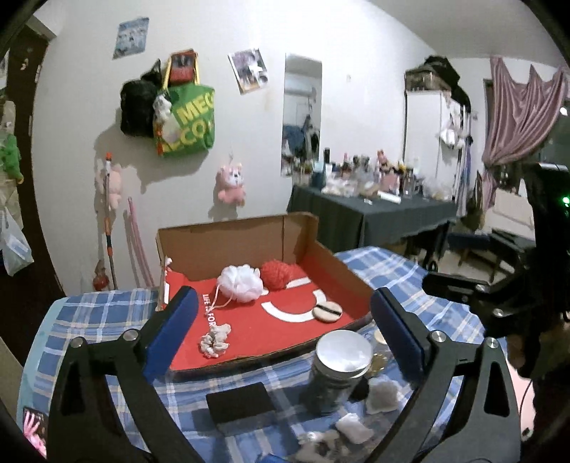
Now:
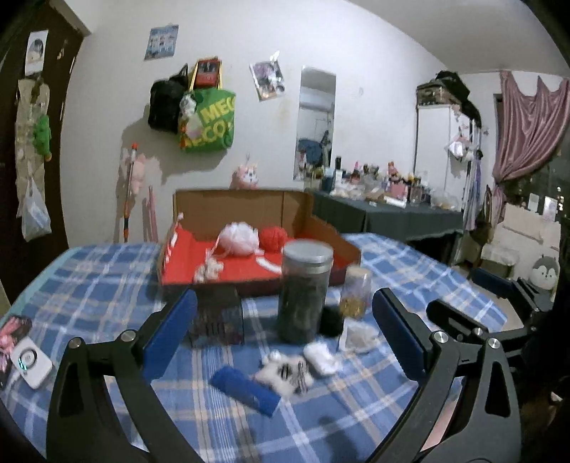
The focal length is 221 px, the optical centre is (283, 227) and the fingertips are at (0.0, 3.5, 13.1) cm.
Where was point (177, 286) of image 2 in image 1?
[187, 371]
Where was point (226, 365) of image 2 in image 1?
[265, 454]
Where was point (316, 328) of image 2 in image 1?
[346, 401]
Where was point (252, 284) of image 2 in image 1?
[270, 356]
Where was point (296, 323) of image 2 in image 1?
[327, 403]
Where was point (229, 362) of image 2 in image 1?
[267, 447]
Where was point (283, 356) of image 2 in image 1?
[318, 435]
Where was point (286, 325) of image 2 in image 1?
[315, 401]
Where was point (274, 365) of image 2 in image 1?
[311, 445]
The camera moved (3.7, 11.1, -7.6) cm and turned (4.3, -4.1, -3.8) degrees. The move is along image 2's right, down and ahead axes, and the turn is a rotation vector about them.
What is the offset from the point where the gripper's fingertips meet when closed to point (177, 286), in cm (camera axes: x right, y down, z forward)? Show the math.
In image 1: (187, 371)
Lens distortion: too large to triangulate
Depth ≈ 29.7 cm
Right of the camera ≈ -15.9 cm
Down from the camera ≈ 9.0 cm
Offset = (right, down, depth) - fingertips = (-15.9, 9.0, 29.7) - (0.0, 3.5, 13.1) = (-15.9, 5.5, 16.6) cm
Would closing now pinch that exact spot? no
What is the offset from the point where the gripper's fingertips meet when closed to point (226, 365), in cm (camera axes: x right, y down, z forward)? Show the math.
In image 1: (265, 454)
Lens distortion: too large to triangulate
Depth ≈ 20.0 cm
Right of the camera ≈ -6.2 cm
Down from the camera ≈ 15.0 cm
Offset = (right, down, depth) - fingertips = (-6.2, 15.0, 20.0) - (0.0, 3.5, 13.1) = (-6.2, 11.5, 6.9) cm
Would closing now pinch that exact spot? no
